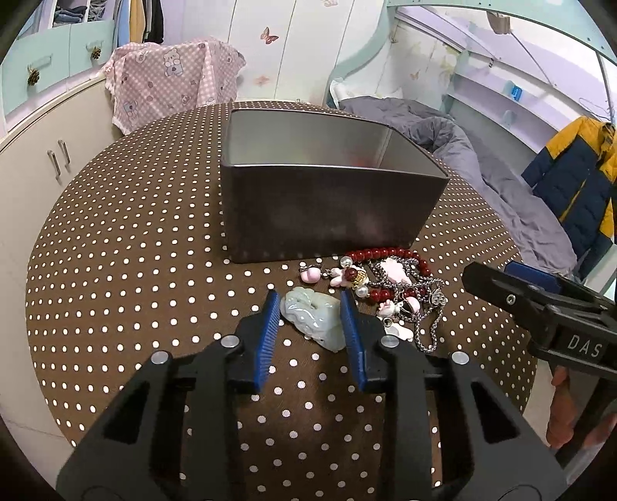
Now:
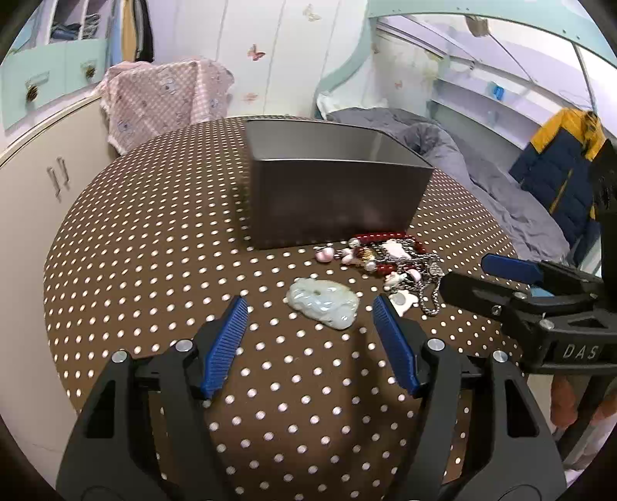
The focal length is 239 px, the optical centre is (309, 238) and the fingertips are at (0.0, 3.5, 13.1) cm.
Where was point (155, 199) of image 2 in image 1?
[136, 195]
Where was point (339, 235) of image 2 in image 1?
[331, 250]
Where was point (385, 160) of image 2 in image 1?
[391, 168]
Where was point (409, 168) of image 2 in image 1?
[419, 178]
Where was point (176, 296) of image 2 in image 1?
[143, 313]
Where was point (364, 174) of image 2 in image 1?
[364, 183]
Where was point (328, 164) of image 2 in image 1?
[317, 173]
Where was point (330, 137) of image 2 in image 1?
[331, 131]
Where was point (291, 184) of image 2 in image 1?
[271, 195]
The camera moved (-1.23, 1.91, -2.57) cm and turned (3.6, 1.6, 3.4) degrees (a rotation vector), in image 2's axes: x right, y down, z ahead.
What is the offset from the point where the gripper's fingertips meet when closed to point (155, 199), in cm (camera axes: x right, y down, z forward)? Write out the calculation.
In image 1: (136, 195)
Lens distortion: too large to triangulate
Depth by eye ≈ 19.0 cm
Right of the camera ≈ -14.7 cm
Down from the camera ≈ -3.7 cm
From the fingertips = (right, down, depth) − fingertips = (-14.7, -3.7, 19.0) − (0.0, 3.5, 13.1) = (-14.7, -7.2, 5.9) cm
If I closed now, would that point be between the fingertips? no
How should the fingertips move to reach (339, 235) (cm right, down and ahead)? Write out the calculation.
In image 1: (331, 250)
Lens distortion: small
With the camera's turn undone = (331, 250) rotated by (-3.6, -1.6, -3.4) degrees = (325, 264)
Shift in y = 264 − 235 = 29 px
Pixels from centre = 264 − 238 = 26 px
Depth = (focal length × move down − pixels from centre × move ahead) / shift = (239 × 1.91 − 26 × (-2.57)) / 29 = (456.49 − (-66.82)) / 29 = 523.31 / 29 = 18.0 cm
Right of the camera = (x − centre x) × depth / focal length = (339 − 309) × 18.0 / 239 = 2.3 cm
Down from the camera = (y − centre y) × depth / focal length = (235 − 238) × 18.0 / 239 = -0.2 cm
From the fingertips = (right, down, depth) − fingertips = (2.3, -0.2, 18.0) − (0.0, 3.5, 13.1) = (2.3, -3.7, 4.9) cm
If I closed now, would that point be between the fingertips? no
